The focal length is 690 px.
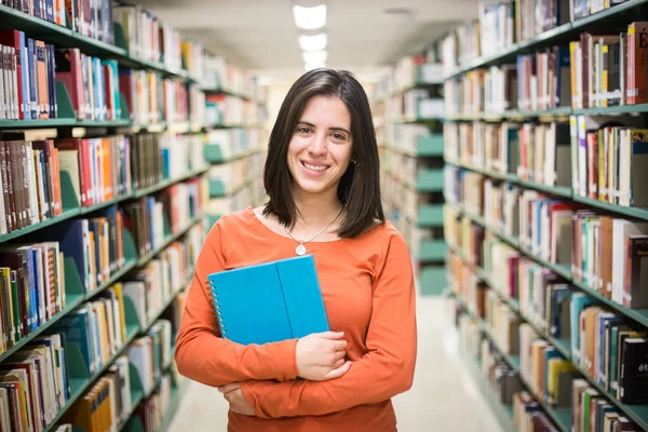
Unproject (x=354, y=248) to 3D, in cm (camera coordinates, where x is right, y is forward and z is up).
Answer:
(8, 170, -8)

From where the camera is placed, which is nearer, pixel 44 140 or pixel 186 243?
pixel 44 140

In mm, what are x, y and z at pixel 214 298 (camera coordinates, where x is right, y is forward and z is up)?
(-263, 1647, -198)

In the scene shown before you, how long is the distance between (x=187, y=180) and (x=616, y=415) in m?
3.63

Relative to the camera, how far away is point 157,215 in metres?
3.98

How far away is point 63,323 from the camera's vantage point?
2.74m

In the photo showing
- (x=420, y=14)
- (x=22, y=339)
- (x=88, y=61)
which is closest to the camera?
(x=22, y=339)

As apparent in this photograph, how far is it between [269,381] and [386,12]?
469 cm

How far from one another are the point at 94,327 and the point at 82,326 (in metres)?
0.14

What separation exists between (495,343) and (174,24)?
4.05 metres

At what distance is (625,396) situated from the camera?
2.34 m

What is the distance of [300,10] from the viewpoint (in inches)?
217

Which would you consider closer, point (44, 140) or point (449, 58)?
point (44, 140)

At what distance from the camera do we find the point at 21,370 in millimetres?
2180

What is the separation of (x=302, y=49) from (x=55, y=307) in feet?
22.1

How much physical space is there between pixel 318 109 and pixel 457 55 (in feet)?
12.9

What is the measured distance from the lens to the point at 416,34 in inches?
287

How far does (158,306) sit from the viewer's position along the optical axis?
397 centimetres

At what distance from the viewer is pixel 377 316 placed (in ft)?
5.35

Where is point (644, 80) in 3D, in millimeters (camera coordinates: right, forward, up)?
(1015, 2180, 430)

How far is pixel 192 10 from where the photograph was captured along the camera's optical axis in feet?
17.9

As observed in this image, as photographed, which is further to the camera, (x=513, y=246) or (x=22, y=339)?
(x=513, y=246)

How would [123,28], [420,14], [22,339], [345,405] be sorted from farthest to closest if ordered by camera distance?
[420,14] → [123,28] → [22,339] → [345,405]
